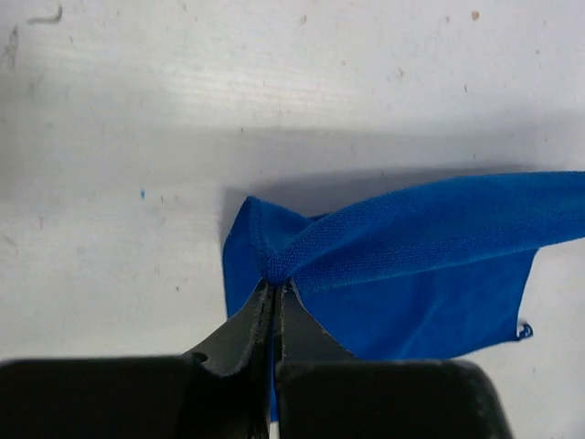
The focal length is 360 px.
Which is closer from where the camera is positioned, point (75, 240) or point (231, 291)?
point (75, 240)

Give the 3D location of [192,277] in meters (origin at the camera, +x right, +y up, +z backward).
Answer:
(-0.067, -0.035, -0.224)

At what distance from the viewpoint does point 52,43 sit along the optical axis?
0.535 ft

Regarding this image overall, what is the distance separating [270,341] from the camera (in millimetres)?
89

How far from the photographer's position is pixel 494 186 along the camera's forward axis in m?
0.223

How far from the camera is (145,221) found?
20.3 cm

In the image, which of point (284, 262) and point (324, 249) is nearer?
point (284, 262)

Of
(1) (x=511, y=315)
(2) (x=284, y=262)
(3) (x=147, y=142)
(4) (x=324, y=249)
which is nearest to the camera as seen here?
(2) (x=284, y=262)

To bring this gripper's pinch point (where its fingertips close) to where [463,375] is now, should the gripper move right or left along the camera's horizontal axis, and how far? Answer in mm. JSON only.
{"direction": "right", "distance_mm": 24}

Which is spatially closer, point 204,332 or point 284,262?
point 284,262

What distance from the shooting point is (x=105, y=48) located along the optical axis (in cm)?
17.1

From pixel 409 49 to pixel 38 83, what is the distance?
0.692ft

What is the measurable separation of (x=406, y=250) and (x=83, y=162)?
0.573 feet

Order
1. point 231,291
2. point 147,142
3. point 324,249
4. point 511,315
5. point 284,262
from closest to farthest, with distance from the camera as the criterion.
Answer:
point 284,262 < point 324,249 < point 147,142 < point 231,291 < point 511,315

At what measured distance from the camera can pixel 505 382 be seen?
401mm

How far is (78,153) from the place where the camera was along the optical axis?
180 mm

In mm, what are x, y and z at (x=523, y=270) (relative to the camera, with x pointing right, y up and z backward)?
(218, -46, -343)

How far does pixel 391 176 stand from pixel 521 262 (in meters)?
0.182

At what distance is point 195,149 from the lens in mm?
201

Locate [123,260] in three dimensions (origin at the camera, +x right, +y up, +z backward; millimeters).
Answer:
(-101, -22, -205)

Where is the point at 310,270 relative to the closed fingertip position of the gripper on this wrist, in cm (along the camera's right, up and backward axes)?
(1.4, 0.2, -2.3)

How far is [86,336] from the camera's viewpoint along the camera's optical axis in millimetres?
211

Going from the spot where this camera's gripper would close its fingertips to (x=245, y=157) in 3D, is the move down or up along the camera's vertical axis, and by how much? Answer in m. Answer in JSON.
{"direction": "up", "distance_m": 0.063}

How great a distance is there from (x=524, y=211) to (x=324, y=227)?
0.142 metres

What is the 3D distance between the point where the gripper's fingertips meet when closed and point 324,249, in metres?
0.031

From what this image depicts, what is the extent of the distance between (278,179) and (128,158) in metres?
0.086

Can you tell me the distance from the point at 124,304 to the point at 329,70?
188 millimetres
